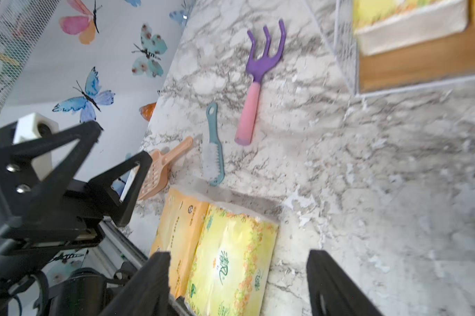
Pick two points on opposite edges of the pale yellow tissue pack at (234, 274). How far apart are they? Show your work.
Real size ≈ 9.7 cm
Endpoints: (192, 265), (266, 281)
Size in pixels = sqrt((266 - 192)^2 + (281 - 265)^2) = 76 px
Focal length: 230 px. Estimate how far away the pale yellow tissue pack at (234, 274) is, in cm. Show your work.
Distance from the camera = focal length * real size / size in pixels = 230 * 9.7 / 76 = 29.4 cm
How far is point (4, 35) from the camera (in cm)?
35.8
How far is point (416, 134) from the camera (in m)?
0.24
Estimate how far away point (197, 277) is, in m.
0.29
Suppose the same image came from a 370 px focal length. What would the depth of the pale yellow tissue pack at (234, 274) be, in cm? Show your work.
Distance from the camera = focal length * real size / size in pixels = 370 * 9.7 / 76 = 47.2 cm
